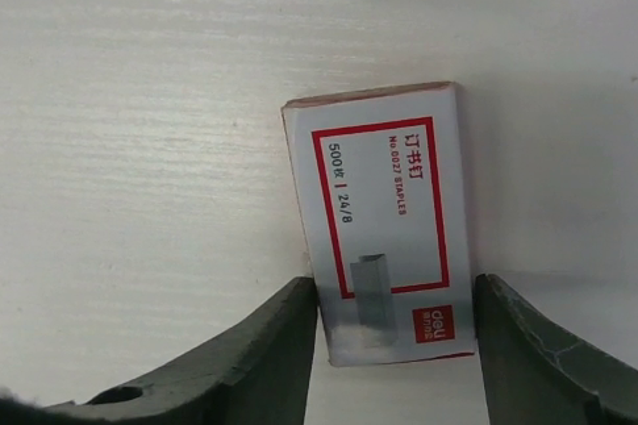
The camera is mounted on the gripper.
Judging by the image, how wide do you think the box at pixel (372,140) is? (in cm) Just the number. 3.8
